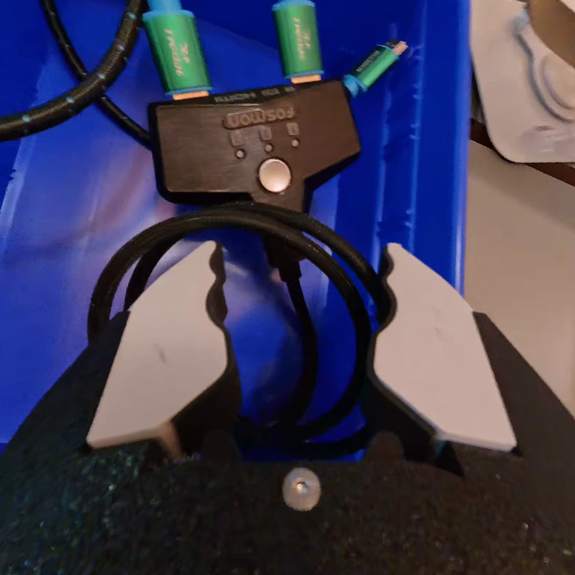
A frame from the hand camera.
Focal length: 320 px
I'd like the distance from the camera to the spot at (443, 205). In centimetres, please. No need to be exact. 13 cm
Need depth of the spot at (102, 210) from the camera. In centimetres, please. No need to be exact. 18 cm
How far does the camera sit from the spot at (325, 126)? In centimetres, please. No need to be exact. 14 cm
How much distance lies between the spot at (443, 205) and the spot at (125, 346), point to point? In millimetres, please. 130 mm
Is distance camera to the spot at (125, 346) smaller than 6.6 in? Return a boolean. True
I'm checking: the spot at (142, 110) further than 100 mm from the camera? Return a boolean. True
